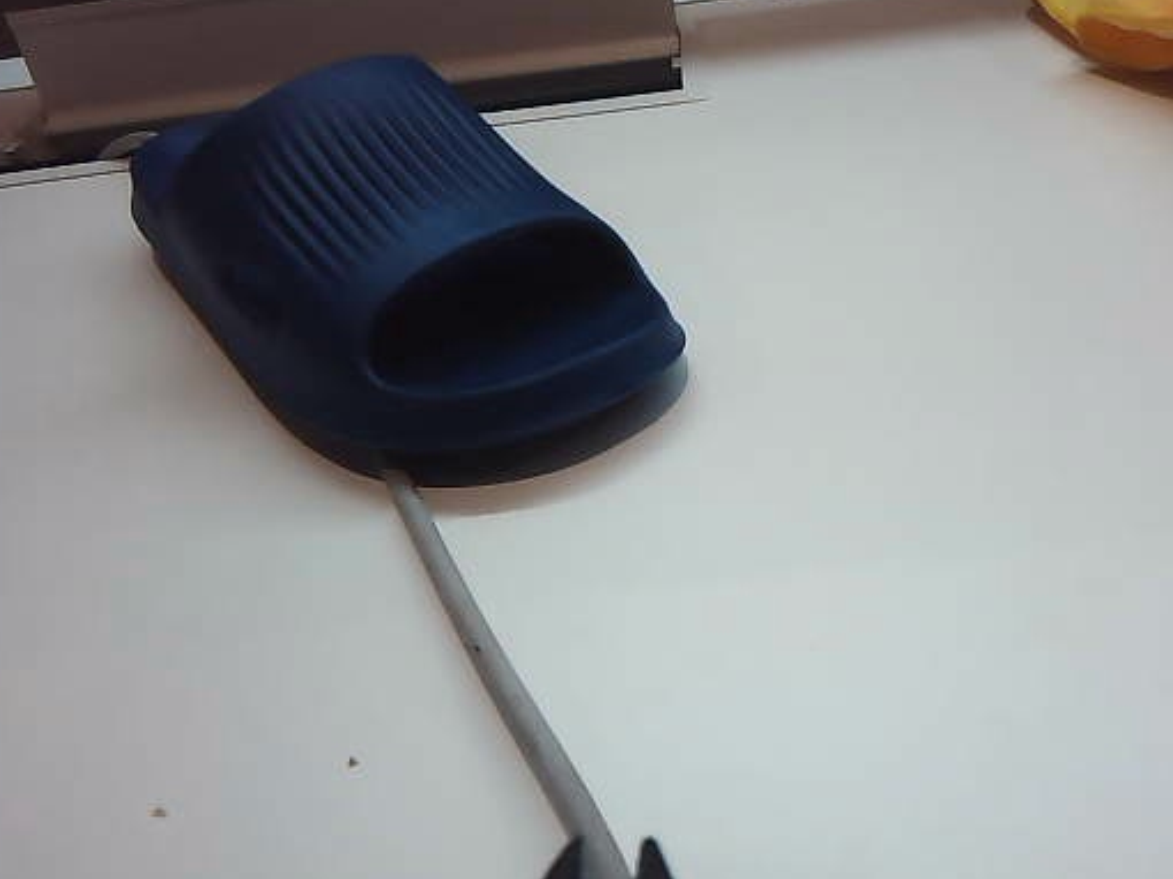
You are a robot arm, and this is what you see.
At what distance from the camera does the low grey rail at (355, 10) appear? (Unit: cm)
58.4
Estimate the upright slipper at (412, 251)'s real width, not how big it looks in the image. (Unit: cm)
15.4
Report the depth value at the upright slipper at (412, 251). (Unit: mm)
308
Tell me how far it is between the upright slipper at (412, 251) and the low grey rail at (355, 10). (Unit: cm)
35.0
